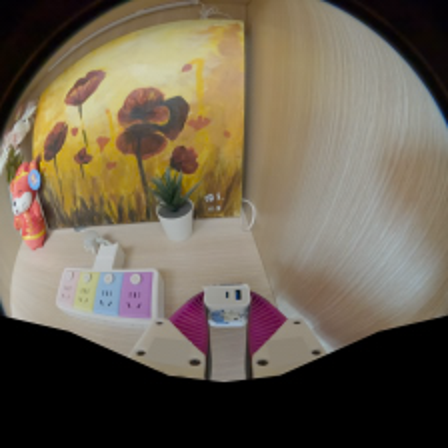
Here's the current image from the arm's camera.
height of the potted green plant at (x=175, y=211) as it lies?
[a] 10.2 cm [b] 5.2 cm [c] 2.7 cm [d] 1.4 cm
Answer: a
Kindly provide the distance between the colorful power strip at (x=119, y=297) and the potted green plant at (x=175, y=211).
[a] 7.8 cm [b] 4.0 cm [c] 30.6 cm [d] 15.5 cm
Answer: d
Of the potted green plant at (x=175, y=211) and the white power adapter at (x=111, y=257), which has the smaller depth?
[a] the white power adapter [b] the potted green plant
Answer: a
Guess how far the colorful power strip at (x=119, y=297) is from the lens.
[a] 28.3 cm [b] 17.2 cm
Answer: b
